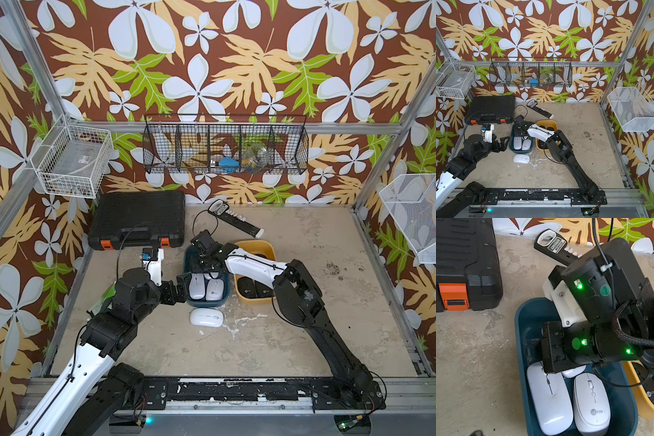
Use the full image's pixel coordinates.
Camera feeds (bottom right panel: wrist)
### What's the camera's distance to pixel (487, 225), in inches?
16.5 in

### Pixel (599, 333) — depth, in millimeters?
199 mm

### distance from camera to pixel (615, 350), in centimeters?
19.1 cm

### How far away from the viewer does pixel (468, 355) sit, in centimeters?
34.6 cm

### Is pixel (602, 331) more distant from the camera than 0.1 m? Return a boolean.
True

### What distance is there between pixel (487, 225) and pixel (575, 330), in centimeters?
30.2 cm

